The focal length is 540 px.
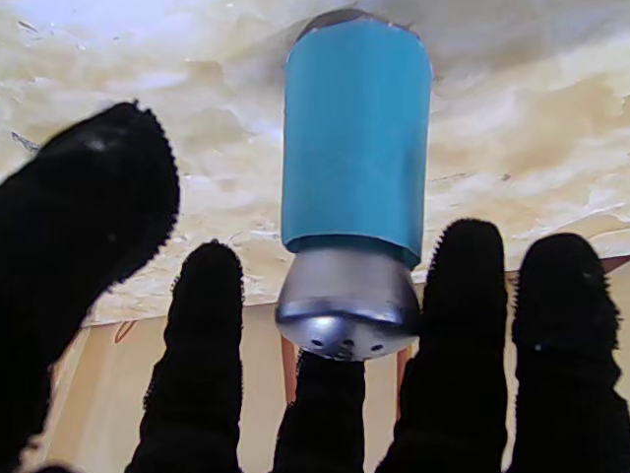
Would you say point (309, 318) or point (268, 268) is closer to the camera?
point (309, 318)

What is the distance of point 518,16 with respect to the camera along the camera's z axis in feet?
0.519

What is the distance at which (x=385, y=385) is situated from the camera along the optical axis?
387mm

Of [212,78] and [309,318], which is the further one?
[212,78]

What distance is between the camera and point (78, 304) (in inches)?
2.57

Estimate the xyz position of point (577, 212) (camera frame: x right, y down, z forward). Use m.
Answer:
(0.129, -0.012, 0.273)

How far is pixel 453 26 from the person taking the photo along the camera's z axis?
161mm

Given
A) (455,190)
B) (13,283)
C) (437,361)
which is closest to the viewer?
(13,283)

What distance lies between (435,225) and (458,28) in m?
0.138

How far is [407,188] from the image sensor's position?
0.143 metres

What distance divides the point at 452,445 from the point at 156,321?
16.97 inches

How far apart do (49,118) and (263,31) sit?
0.098m

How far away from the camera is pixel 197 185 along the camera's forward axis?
252mm

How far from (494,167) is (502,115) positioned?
3.7 cm

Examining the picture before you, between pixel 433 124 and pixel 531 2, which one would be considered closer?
pixel 531 2

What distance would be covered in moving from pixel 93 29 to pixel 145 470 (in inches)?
5.04

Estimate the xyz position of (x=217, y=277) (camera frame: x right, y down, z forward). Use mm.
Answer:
(-24, 10, 131)

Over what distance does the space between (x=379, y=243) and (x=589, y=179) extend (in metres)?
0.151

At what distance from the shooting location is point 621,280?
0.334m

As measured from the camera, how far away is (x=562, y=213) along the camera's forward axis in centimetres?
27.3

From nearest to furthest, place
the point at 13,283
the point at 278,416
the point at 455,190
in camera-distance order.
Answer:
the point at 13,283 < the point at 455,190 < the point at 278,416

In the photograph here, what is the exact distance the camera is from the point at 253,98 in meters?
0.192

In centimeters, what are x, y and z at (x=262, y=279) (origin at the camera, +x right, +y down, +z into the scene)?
(-3.8, 3.0, 37.9)
